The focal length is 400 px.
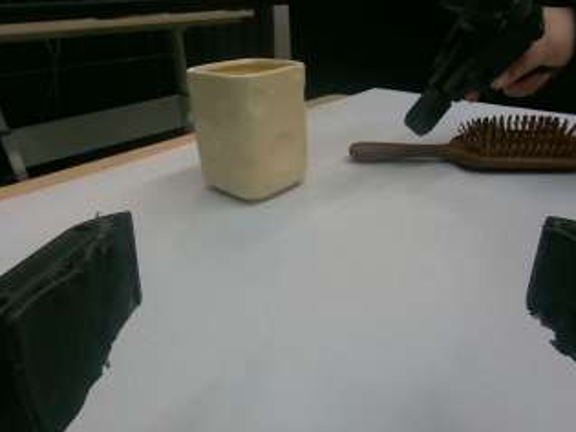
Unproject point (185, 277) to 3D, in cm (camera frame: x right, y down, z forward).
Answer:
(-6.8, 4.1, 26.5)

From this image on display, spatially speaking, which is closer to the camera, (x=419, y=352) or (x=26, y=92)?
(x=419, y=352)

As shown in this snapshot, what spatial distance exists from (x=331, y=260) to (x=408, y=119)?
0.587 ft

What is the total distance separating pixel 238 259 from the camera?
0.926 feet

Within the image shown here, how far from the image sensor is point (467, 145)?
1.343 ft

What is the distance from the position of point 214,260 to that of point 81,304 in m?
0.21

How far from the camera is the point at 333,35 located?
4.720 feet

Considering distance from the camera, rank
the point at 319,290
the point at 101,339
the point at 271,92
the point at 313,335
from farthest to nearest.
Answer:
1. the point at 271,92
2. the point at 319,290
3. the point at 313,335
4. the point at 101,339

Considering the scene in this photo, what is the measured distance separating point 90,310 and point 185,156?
415mm

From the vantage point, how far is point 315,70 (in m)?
1.56

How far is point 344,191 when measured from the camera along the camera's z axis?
0.37 metres

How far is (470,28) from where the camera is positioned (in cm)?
33.6

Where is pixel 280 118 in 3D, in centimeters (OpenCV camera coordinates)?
(-0.6, -8.2, 33.2)

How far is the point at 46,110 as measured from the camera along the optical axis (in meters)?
1.64

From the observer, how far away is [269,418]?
173mm

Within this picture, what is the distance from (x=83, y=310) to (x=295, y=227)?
0.803 ft

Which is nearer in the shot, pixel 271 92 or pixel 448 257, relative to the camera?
pixel 448 257

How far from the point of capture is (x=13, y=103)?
5.110 feet

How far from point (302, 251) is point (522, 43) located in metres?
0.25

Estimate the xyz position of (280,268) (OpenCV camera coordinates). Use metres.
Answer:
(-0.005, 0.035, 0.269)

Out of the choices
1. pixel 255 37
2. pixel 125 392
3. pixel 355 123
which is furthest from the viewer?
pixel 255 37

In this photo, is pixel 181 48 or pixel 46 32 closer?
pixel 46 32

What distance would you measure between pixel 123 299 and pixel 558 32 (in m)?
0.41
